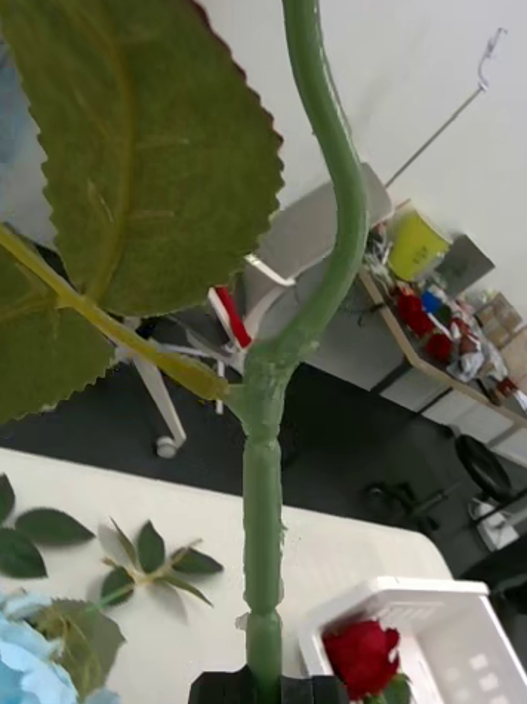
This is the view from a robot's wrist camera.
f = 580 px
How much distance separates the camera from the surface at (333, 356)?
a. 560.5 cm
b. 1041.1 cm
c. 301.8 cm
c.
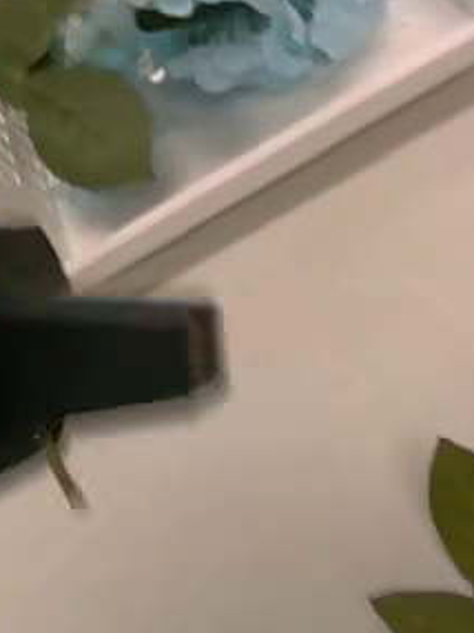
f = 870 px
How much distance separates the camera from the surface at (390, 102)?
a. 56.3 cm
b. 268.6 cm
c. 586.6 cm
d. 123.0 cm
a.
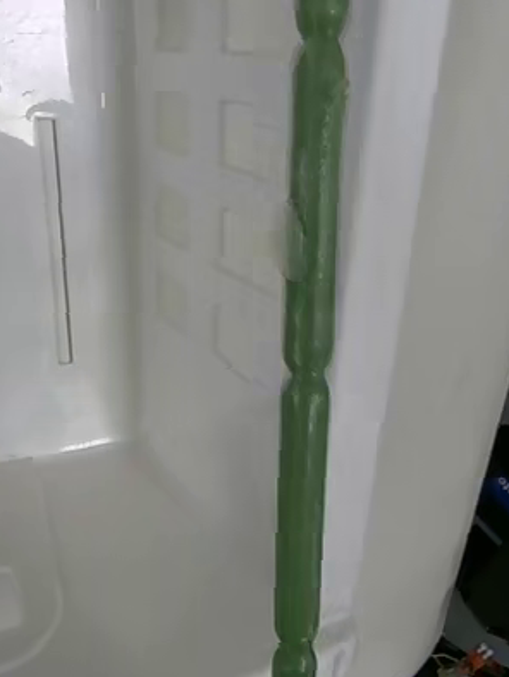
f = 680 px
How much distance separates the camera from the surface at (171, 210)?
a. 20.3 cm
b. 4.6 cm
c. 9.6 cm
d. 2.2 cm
a.
